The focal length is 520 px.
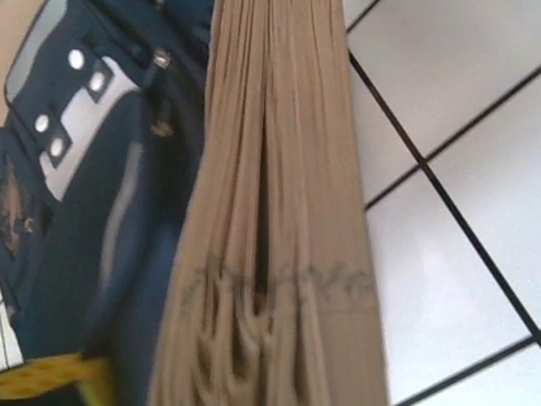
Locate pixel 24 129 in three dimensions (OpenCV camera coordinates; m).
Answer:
(-0.200, -0.059, 0.415)

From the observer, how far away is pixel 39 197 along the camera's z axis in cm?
38.6

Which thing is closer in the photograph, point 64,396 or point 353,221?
point 353,221

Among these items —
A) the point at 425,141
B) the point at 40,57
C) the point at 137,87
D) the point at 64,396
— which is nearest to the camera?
the point at 64,396

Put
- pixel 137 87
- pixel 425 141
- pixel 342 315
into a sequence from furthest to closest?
1. pixel 137 87
2. pixel 425 141
3. pixel 342 315

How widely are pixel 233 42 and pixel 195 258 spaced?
33 mm

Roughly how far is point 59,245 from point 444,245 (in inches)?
9.98

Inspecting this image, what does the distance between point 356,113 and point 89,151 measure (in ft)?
0.591

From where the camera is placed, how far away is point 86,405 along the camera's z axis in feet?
0.777

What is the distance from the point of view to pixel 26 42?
44.4cm

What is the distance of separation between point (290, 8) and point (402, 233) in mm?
210

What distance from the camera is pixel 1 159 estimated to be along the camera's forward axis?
0.440m

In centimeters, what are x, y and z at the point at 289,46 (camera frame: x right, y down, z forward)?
(0.3, -2.2, 7.5)

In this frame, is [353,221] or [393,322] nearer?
[353,221]

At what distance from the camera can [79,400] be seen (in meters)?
0.234

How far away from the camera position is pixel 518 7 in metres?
0.254

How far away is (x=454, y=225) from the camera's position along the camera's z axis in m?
0.255

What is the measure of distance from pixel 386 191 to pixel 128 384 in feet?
0.582

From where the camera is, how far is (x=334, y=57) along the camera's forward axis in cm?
7.5

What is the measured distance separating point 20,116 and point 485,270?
372 millimetres

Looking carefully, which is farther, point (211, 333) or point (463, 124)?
point (463, 124)

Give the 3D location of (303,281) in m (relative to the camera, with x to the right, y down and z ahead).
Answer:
(0.004, 0.009, 0.061)

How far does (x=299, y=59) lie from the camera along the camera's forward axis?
2.90 inches
